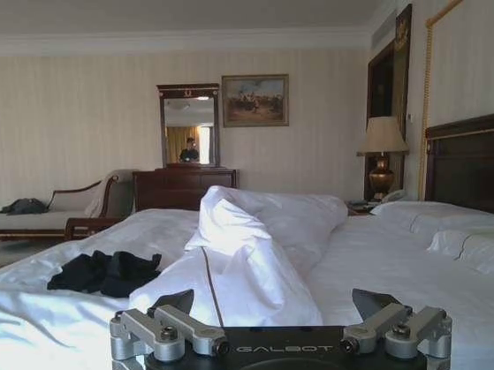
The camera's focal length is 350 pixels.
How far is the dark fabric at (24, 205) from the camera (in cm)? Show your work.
True size ≈ 50.8 cm
Edges: (1, 207), (45, 205)
Size in pixels = √((45 − 1)² + (207 − 205)²) = 44 px
Distance from the camera = focal length × true size / size in pixels = 350 × 50.8 / 44 = 404.1 cm
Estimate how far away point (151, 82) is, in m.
4.17
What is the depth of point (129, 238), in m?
1.56
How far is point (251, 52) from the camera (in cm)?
410.2
